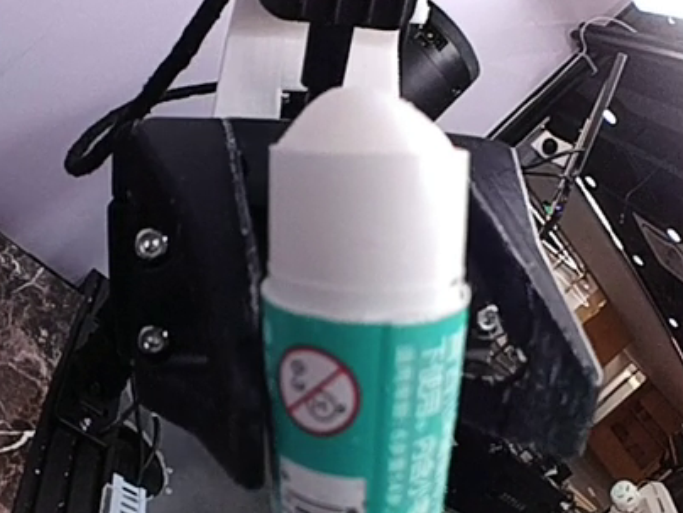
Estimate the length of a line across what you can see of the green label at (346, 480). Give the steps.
Physical size ≈ 2.0 cm
Endpoints: (276, 478), (444, 485)
Size in pixels = sqrt((444 - 276)^2 + (485 - 478)^2) = 168 px
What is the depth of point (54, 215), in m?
0.710
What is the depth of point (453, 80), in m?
0.211
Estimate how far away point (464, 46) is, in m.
0.205
